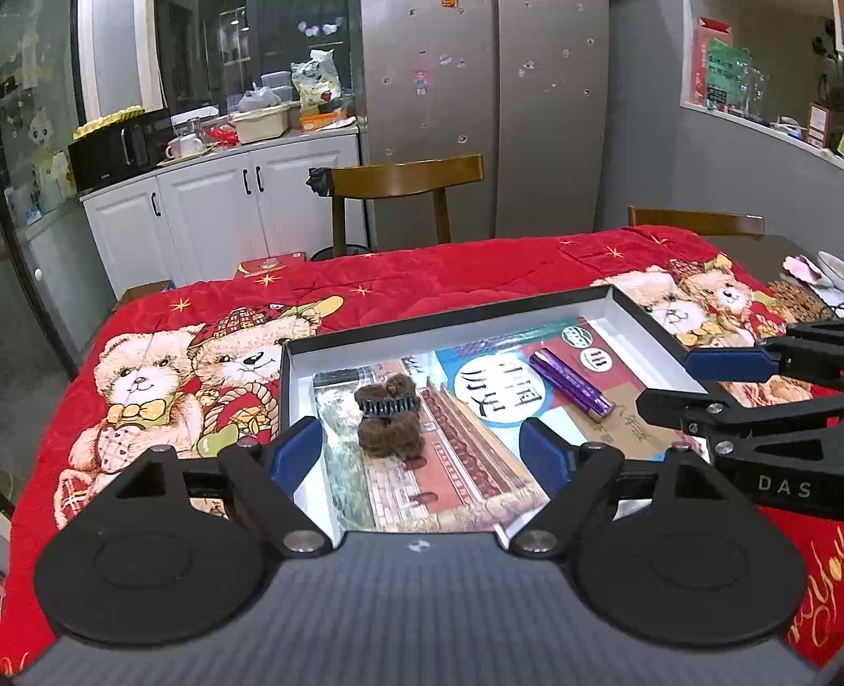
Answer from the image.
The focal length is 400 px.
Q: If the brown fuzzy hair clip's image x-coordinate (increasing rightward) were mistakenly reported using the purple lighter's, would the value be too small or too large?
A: too large
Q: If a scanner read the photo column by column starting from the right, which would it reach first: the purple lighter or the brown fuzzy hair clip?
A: the purple lighter
